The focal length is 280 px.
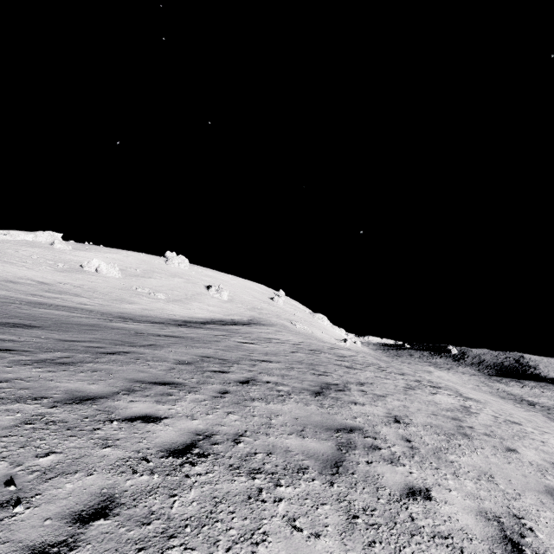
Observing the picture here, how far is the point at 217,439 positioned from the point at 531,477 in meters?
6.56

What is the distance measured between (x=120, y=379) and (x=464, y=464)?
7175mm

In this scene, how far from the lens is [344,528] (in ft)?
9.35

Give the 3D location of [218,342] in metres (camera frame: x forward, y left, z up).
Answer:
(15.17, 3.20, -3.58)

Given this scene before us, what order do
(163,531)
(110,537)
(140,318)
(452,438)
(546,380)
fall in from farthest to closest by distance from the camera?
(546,380)
(140,318)
(452,438)
(163,531)
(110,537)

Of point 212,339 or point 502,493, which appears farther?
point 212,339

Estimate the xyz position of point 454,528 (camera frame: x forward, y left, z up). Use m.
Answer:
(3.28, -2.10, -2.98)

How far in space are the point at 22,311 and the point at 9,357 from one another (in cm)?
1329

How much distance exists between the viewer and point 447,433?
7348 millimetres

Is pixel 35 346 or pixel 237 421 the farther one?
pixel 35 346

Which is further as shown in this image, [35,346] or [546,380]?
[546,380]

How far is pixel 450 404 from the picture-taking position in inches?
483

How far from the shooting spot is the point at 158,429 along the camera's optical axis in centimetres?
409

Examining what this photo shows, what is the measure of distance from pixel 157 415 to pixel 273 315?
6327 cm

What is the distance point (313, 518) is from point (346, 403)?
5114 millimetres

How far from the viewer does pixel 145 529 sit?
91.8 inches

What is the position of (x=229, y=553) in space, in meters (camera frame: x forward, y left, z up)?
(2.27, 0.39, -2.27)

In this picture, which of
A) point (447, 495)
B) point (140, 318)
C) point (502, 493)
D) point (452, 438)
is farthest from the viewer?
point (140, 318)

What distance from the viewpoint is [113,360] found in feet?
24.2

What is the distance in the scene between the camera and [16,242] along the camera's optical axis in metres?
61.9

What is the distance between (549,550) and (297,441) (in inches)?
129

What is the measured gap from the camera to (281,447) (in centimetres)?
433

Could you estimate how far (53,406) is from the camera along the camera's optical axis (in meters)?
4.12
